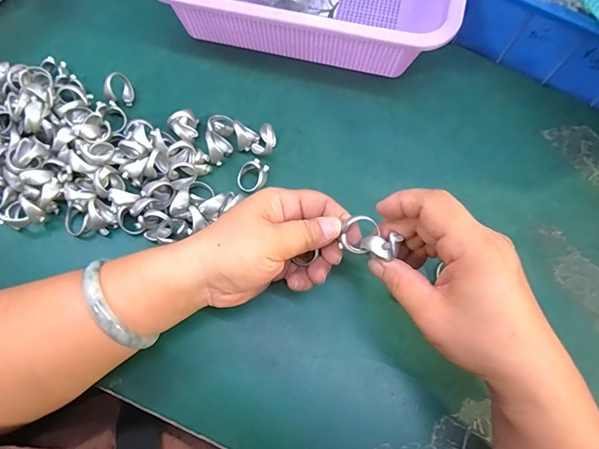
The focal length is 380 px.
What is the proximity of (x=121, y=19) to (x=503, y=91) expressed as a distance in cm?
38.7

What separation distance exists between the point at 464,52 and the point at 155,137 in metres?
0.311

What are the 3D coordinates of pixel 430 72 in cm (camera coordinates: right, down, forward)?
(12.7, -14.8, 38.7)

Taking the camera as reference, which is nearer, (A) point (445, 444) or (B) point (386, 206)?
(B) point (386, 206)

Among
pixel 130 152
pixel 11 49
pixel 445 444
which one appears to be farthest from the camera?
pixel 11 49

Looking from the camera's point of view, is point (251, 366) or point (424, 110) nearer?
point (251, 366)

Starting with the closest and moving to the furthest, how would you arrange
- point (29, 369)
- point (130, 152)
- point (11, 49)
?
1. point (29, 369)
2. point (130, 152)
3. point (11, 49)

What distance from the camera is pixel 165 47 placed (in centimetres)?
38.0

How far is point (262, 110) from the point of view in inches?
14.28

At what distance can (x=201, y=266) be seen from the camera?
0.757 ft

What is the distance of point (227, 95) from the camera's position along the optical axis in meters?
0.367

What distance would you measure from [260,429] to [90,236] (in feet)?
0.668

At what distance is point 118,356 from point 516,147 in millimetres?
373

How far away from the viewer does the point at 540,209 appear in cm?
33.8

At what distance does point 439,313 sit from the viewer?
21.2cm

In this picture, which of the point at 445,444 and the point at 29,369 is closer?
the point at 29,369

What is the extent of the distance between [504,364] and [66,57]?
0.437m

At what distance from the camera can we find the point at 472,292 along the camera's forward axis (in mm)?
200

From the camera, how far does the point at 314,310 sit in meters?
0.298

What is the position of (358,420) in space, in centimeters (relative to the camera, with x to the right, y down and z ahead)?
(4.2, 14.2, 27.1)

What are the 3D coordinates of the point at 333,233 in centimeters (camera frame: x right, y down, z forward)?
(2.2, 0.6, 25.7)

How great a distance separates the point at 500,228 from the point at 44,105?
1.302 ft

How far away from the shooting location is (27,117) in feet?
0.994
